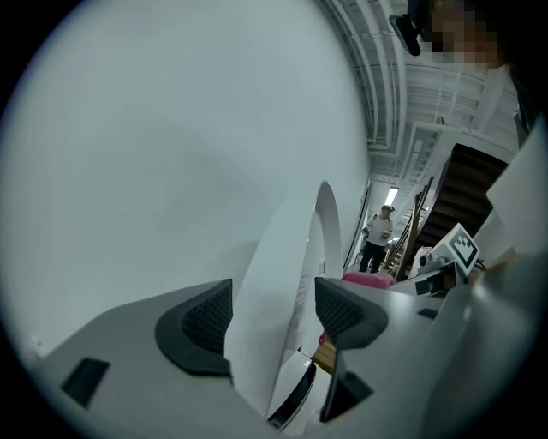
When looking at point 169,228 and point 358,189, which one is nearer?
point 169,228

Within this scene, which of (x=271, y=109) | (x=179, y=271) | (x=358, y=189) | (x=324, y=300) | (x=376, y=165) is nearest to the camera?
(x=324, y=300)

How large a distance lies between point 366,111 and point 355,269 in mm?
3182

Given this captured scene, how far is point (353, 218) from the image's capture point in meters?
1.567

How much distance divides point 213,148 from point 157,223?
0.172m

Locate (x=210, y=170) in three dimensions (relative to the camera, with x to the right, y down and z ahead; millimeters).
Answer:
(-125, -94, 229)

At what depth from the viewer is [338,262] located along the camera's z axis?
1.131ft

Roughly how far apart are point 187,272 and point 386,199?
4114 millimetres

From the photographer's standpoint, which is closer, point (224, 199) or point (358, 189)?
point (224, 199)

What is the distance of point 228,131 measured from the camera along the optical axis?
0.229 m

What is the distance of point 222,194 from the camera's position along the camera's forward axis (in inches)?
10.27

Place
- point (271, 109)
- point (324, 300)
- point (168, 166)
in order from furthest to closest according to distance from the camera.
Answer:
point (271, 109), point (168, 166), point (324, 300)

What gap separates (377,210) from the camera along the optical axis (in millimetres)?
2922

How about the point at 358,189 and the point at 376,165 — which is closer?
the point at 358,189

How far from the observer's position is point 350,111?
2.373ft

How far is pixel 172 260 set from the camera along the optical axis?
0.205 m

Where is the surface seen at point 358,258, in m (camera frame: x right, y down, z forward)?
(2.056, 0.983, 2.773)

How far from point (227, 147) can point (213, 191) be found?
0.097 meters

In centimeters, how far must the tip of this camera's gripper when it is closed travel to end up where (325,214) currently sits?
19.9

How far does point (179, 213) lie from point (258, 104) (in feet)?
0.990

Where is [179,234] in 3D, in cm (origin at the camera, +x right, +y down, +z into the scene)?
(-17.9, 3.0, 21.0)

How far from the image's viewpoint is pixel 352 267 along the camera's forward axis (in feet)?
9.138

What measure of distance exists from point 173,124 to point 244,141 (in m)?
0.148

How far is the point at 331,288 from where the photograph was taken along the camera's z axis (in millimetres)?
69

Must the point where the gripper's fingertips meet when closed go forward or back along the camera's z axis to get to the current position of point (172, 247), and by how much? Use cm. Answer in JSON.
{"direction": "forward", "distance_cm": 9.3}

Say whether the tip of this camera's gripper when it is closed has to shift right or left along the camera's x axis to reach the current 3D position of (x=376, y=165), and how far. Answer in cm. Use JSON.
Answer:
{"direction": "right", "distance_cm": 213.1}

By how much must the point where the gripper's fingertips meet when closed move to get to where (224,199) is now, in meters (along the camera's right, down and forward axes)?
(-0.115, -0.095, 0.158)
